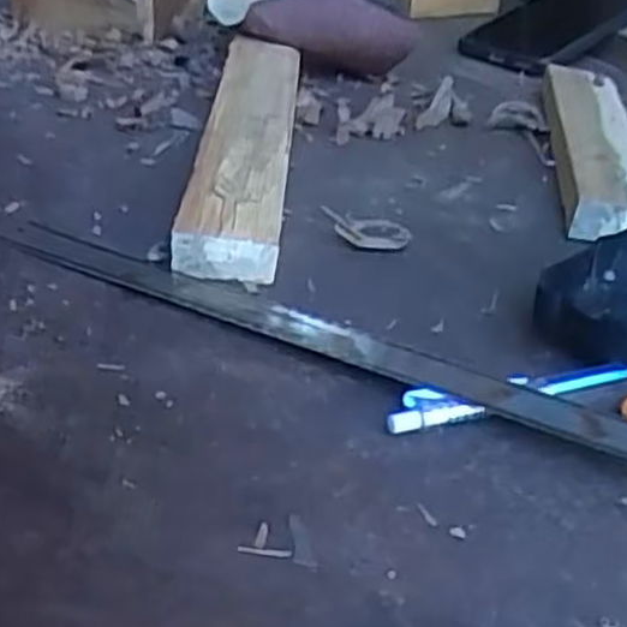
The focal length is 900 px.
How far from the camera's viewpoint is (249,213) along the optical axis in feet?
1.235

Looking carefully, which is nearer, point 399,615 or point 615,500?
point 399,615

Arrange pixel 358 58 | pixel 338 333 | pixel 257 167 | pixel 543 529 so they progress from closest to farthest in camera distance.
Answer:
pixel 543 529
pixel 338 333
pixel 257 167
pixel 358 58

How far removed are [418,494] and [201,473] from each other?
2.54 inches

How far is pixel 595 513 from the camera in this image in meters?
0.262

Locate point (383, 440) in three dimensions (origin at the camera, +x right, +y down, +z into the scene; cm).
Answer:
(2.2, 4.0, 28.1)

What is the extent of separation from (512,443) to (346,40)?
0.360 metres

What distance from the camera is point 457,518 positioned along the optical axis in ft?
0.831

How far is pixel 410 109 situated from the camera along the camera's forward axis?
0.547 metres

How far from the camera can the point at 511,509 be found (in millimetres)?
258

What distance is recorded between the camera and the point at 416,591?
22.7cm

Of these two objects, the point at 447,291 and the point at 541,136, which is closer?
the point at 447,291

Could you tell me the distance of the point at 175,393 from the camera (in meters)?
0.295

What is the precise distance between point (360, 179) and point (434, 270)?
0.097 meters

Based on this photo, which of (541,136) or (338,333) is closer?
(338,333)

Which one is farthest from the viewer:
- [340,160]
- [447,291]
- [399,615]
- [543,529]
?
[340,160]

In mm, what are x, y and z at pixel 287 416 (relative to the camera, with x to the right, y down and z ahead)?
(-8, 34, 288)

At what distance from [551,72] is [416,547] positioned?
458 mm

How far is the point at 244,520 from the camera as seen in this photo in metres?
0.244

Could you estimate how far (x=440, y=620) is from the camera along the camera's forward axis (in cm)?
21.8

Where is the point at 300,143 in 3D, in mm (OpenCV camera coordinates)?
(-7, -92, 509)

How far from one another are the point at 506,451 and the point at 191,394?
10.4 cm
